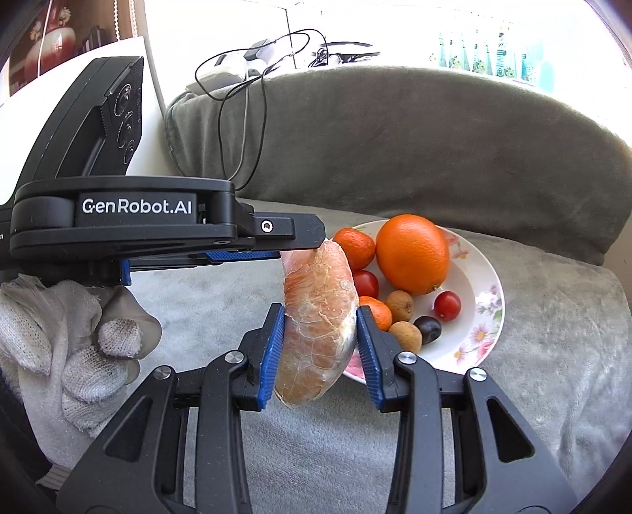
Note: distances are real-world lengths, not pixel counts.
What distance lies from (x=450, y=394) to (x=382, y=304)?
0.374 ft

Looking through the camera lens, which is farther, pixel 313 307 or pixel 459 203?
pixel 459 203

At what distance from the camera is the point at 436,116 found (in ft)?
0.714

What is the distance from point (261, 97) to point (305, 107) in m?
0.069

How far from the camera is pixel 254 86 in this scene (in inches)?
10.86

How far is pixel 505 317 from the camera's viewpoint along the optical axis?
0.173 m

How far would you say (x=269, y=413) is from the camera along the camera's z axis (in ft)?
0.492

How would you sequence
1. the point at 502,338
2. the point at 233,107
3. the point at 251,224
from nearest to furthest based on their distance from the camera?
the point at 251,224 < the point at 502,338 < the point at 233,107

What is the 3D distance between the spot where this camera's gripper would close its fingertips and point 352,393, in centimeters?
7.9

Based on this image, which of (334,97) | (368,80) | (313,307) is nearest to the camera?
(313,307)

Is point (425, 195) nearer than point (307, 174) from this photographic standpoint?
Yes

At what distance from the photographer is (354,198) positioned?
341mm

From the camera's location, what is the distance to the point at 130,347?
0.076m

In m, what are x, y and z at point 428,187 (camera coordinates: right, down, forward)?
(0.141, -0.079, 0.279)

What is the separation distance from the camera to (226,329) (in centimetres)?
21.5

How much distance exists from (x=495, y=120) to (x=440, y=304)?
8.21 inches

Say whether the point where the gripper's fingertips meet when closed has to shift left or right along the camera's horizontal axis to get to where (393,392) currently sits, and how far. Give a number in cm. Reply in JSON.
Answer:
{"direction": "right", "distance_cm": 2.3}

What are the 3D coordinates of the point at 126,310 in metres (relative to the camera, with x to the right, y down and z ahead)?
(-0.084, 0.026, 0.080)

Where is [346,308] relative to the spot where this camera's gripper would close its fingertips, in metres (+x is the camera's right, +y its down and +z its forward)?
(0.012, -0.010, -0.023)

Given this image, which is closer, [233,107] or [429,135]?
[429,135]

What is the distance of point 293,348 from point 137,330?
0.240 ft

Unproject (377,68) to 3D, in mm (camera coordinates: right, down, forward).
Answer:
(67, -202, 210)

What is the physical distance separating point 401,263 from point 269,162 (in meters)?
0.262

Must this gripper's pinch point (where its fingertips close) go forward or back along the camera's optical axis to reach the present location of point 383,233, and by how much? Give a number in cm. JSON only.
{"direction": "forward", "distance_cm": 7.7}

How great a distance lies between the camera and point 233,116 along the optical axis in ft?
1.043

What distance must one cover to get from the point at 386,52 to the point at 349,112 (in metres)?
0.566

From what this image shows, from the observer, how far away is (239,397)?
6.2cm
